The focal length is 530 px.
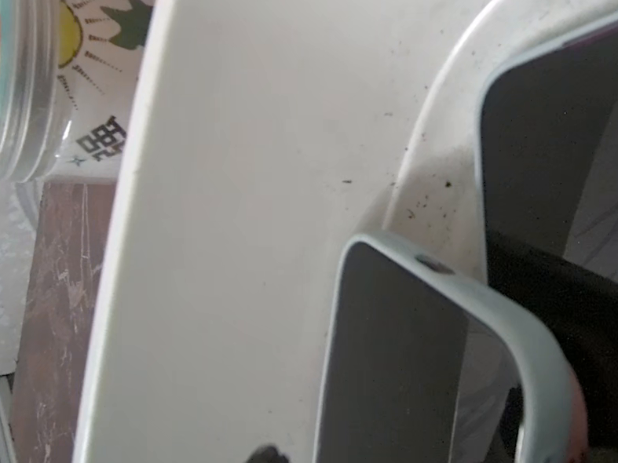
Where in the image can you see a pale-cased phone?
[405,428]

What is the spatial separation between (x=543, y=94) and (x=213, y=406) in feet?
0.361

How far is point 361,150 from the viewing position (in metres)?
0.136

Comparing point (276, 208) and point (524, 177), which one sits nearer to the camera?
point (524, 177)

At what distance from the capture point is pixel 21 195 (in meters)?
0.605

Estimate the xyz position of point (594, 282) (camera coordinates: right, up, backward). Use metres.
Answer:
(0.055, -0.010, -0.095)

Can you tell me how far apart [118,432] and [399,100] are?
3.88 inches

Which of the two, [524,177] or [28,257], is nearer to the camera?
[524,177]

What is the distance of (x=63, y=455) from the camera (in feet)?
1.538

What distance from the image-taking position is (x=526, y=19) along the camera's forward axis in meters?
0.108

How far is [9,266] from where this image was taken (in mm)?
633

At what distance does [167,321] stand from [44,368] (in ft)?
1.419

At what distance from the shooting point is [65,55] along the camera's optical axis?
0.668 ft

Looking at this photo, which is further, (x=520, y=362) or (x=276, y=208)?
(x=276, y=208)

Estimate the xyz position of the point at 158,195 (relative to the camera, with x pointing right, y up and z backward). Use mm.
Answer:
(-30, 8, -123)

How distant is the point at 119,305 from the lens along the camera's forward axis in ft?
0.428

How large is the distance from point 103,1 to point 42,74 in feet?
0.116

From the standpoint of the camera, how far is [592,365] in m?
0.096
